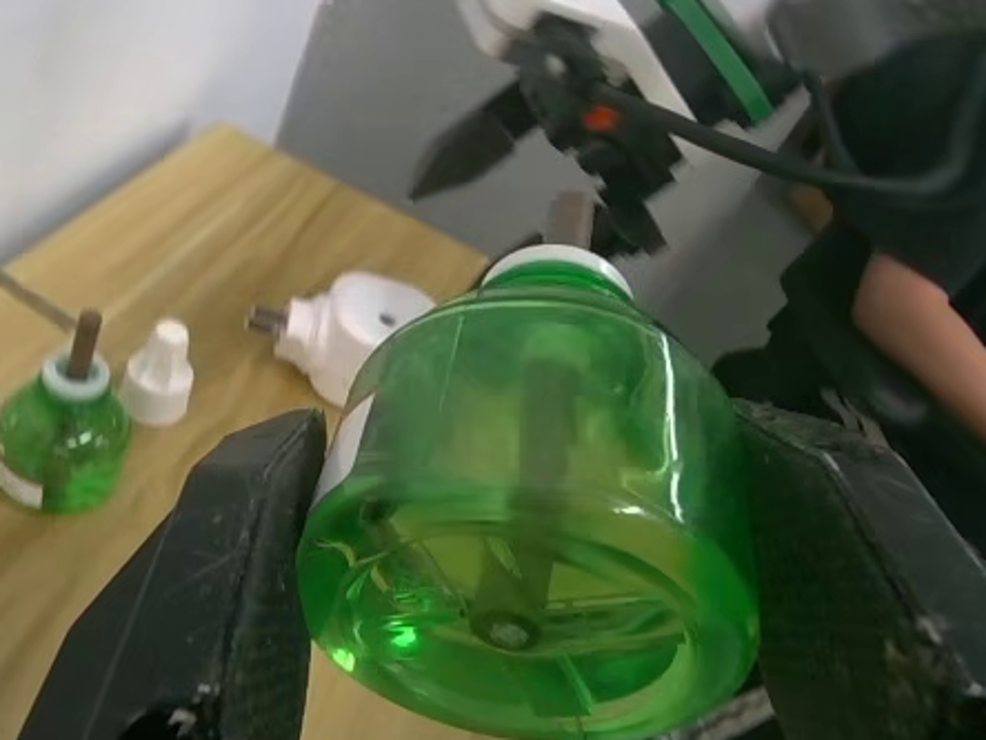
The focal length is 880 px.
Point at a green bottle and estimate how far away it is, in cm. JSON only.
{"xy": [525, 565], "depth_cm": 7.7}
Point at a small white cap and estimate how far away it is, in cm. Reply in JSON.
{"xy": [154, 392], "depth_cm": 33.5}
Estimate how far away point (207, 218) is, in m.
0.476
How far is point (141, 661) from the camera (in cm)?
6.1
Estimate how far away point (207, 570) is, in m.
0.067
